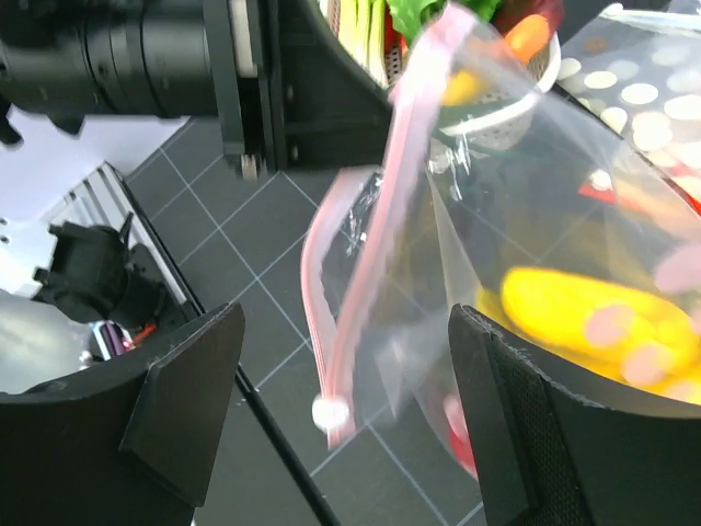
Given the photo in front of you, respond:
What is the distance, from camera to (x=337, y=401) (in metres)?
0.201

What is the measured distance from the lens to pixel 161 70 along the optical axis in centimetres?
18.3

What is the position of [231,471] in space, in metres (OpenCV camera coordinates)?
(-0.115, 0.200, 0.406)

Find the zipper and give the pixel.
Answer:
(408, 152)

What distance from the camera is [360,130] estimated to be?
215 millimetres

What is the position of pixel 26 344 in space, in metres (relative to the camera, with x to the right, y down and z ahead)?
(-0.443, 0.112, 0.577)

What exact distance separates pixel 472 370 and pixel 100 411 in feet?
0.300

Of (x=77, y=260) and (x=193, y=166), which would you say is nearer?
(x=77, y=260)

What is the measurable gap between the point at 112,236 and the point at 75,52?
29.8cm

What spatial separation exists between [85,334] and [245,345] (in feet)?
0.795

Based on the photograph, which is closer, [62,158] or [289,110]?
[289,110]

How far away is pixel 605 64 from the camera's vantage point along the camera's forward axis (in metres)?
0.442

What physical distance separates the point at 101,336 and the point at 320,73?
48.9cm

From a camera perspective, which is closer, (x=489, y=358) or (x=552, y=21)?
(x=489, y=358)

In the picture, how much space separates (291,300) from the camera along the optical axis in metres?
0.465

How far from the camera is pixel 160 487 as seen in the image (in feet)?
0.284

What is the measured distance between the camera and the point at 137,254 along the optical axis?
22.40 inches

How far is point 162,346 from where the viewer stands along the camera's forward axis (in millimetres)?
95
